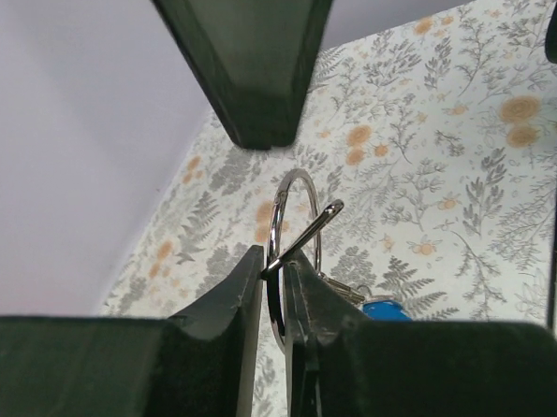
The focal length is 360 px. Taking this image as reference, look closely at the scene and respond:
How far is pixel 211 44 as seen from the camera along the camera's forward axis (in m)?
0.074

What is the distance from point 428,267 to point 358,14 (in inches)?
20.76

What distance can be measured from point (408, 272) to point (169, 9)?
36.4 centimetres

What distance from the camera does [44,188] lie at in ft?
2.180

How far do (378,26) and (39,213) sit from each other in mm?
712

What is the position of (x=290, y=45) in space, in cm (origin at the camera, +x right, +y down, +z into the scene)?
(0.3, -3.4, 7.6)

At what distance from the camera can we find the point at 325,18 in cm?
7.7

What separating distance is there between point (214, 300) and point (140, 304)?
0.614m

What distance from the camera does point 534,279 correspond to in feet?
1.022

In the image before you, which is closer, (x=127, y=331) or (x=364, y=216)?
(x=127, y=331)

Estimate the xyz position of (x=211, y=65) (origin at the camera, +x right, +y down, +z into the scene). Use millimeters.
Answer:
(-14, -29, 75)

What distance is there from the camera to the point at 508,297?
0.316 meters

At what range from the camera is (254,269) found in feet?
0.388

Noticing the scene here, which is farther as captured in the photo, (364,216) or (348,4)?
(348,4)

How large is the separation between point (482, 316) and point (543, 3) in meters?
0.425

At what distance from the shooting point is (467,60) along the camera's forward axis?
0.491 metres

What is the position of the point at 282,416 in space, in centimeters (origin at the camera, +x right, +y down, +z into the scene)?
(0.4, 21.9, 38.0)

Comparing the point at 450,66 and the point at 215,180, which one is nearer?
the point at 450,66

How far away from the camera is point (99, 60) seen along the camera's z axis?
28.93 inches

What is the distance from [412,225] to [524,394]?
401 millimetres

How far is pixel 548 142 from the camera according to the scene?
1.206ft

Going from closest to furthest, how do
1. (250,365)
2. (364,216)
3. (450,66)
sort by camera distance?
(250,365) → (364,216) → (450,66)

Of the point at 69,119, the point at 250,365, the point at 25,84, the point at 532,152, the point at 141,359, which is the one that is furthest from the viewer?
the point at 69,119
